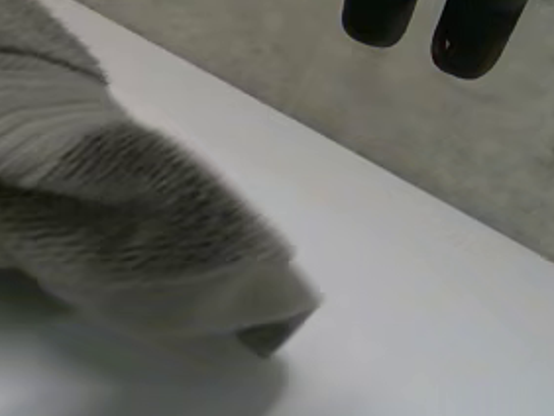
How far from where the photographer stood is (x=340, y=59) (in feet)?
2.178

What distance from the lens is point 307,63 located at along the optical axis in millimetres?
676

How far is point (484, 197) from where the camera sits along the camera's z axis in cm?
63.8

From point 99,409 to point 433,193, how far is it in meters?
0.430

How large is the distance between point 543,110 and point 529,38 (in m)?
0.055

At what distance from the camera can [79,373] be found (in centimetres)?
28.5

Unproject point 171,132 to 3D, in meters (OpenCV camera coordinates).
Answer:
(-0.074, -0.053, 0.536)

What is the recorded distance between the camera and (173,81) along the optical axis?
0.643 metres

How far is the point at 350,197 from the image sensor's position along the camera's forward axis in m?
0.571

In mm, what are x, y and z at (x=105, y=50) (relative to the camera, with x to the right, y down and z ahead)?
(-146, -134, 646)

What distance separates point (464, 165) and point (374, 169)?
0.069 meters

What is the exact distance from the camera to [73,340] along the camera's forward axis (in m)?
0.298

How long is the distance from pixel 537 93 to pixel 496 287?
164 mm

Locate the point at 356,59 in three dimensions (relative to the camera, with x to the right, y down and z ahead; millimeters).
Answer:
(63, -122, 658)

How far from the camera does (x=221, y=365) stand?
32.8cm

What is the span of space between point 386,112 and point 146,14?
24.6 centimetres

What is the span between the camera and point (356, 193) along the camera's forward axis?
585 mm

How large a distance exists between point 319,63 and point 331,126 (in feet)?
0.177
